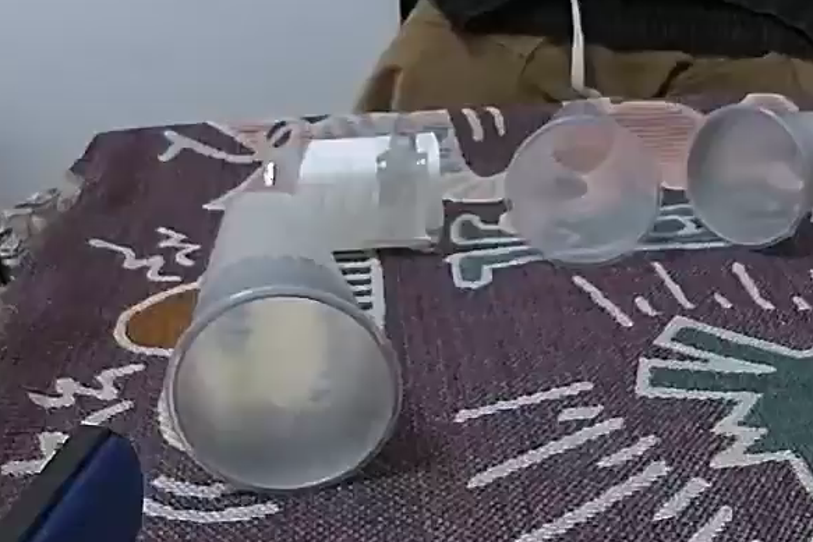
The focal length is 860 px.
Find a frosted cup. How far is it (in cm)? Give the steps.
Pixel: (280, 371)
Edge pixels: (194, 313), (400, 388)
Apparent span = √((400 − 194)² + (388 − 313)²) = 219 px
Physical span ≈ 8.0 cm
Distance from the camera = focal length × physical span ÷ apparent span = 860 × 8.0 ÷ 219 = 31.4 cm
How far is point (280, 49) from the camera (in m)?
1.844
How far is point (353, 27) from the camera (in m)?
1.857
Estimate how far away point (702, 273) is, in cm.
48.2
